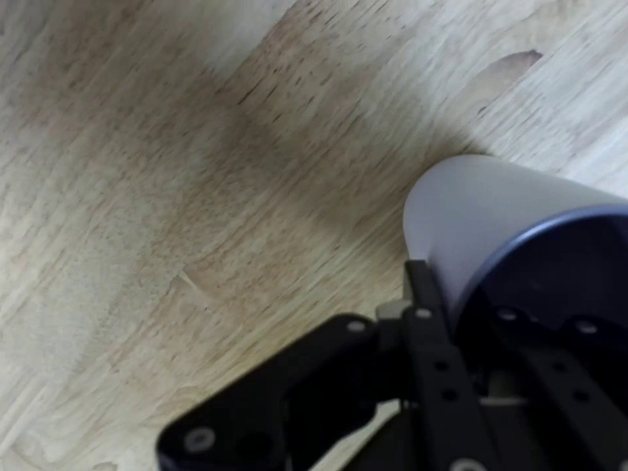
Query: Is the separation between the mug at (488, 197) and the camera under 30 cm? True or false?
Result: true
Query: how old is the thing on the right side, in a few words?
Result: can't tell from the photo
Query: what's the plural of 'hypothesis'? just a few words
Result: hypotheses
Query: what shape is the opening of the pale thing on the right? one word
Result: round
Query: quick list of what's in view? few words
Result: pale cup, black gripper, wood-grain surface
